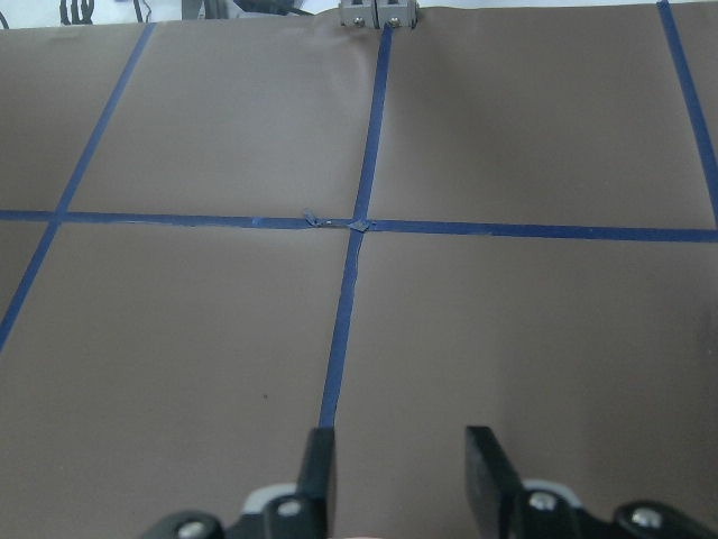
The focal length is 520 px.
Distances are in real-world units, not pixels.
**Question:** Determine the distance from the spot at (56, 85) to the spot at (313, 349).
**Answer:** Approx. 38.9 cm

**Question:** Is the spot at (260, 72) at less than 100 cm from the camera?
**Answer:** Yes

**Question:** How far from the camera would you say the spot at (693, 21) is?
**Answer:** Approx. 44.0 cm

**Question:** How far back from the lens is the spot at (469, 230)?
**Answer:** Approx. 36.7 cm

